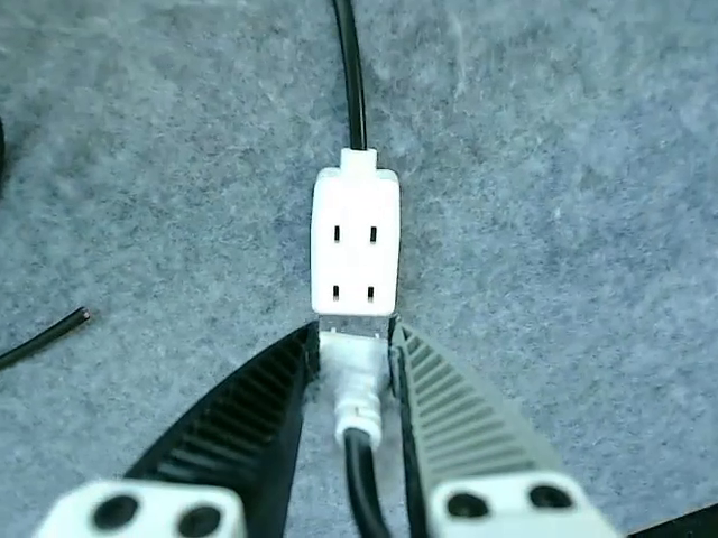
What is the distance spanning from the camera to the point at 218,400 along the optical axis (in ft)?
0.327

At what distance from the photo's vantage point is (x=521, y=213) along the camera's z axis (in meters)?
0.183

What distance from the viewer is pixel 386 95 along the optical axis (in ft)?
0.543

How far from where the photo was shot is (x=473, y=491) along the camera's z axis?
75 millimetres

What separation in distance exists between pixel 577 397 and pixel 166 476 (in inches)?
7.42

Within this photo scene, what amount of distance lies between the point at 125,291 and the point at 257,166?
75mm

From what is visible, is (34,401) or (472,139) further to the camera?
(34,401)

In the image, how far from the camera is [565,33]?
157mm

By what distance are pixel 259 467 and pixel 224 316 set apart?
12.4 centimetres

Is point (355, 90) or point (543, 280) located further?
point (543, 280)

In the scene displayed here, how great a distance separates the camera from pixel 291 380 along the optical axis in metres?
0.111

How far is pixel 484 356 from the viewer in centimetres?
21.2

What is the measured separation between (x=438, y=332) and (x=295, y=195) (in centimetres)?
8.0

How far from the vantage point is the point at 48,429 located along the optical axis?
23.3 centimetres

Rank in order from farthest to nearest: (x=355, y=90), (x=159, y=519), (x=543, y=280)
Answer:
(x=543, y=280) > (x=355, y=90) > (x=159, y=519)

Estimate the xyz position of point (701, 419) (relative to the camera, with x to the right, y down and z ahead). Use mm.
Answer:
(153, 67, 227)

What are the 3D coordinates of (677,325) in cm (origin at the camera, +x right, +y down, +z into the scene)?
(12.7, 2.3, 20.4)

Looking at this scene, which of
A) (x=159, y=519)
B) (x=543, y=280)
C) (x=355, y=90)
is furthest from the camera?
(x=543, y=280)

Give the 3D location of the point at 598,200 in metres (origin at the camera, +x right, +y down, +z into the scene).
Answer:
(0.085, -0.024, 0.180)

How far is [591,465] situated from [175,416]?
19.3 centimetres

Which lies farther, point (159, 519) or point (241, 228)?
point (241, 228)

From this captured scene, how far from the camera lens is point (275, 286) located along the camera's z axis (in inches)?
7.78

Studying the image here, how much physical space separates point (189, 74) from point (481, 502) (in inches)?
5.92
